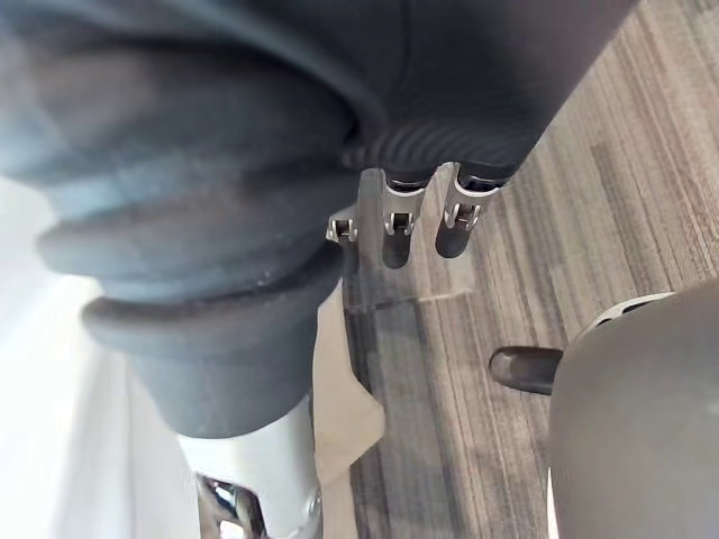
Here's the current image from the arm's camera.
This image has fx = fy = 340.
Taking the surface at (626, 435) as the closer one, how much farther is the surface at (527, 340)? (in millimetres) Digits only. 464
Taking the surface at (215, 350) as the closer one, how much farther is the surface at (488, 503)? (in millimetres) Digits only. 463
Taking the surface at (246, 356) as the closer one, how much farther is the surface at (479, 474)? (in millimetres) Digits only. 472
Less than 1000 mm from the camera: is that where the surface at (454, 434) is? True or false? True.
